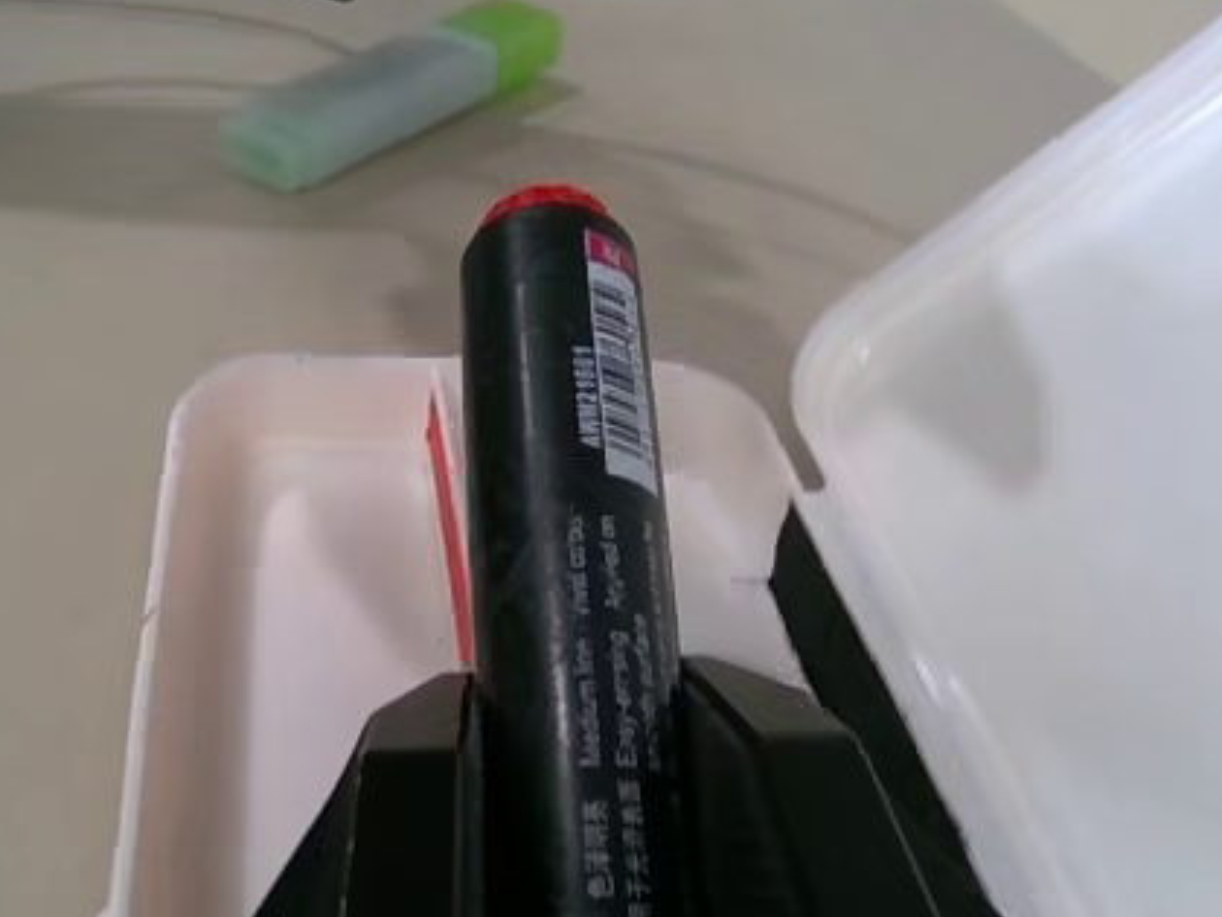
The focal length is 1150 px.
The range from the camera to the green marker is 0.259 metres.
The width across the green marker works out to 0.024 metres.
